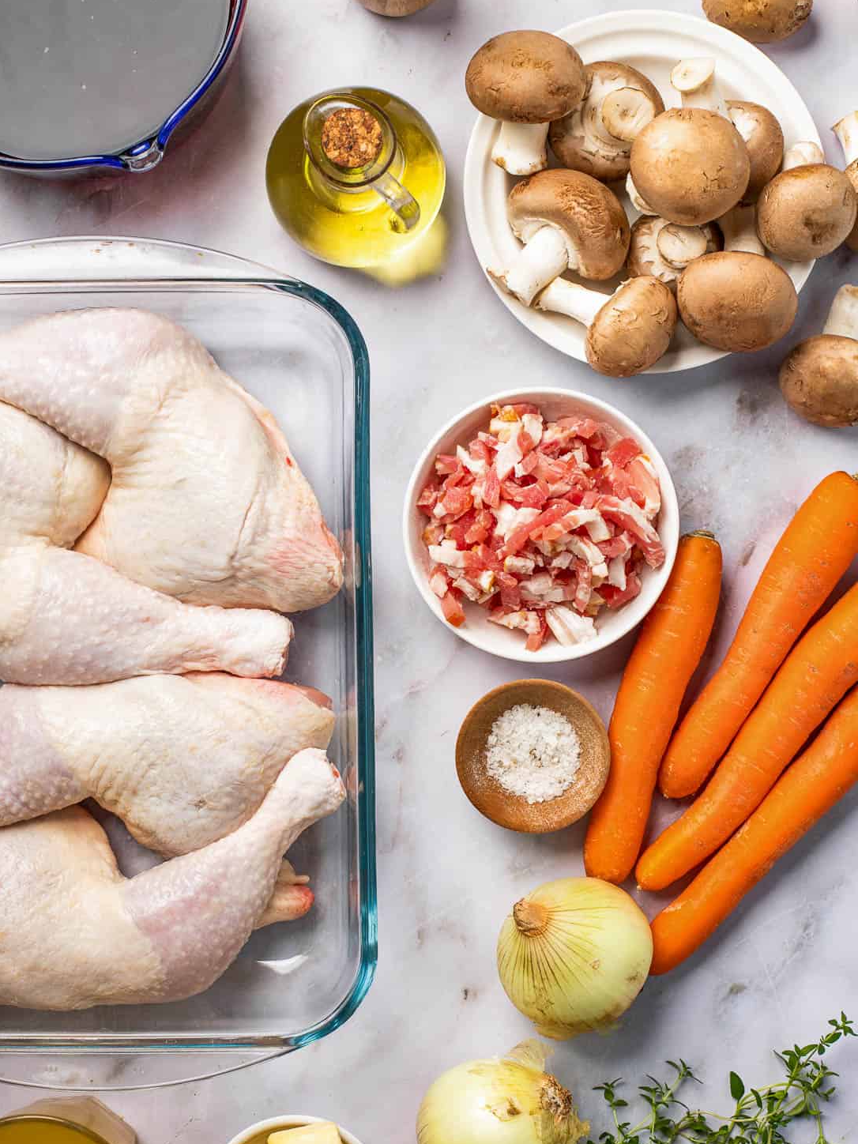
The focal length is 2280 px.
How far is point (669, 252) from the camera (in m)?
0.973
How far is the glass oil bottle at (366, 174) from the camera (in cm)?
97.0
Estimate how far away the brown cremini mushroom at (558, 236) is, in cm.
96.3
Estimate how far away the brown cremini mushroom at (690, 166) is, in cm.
93.3
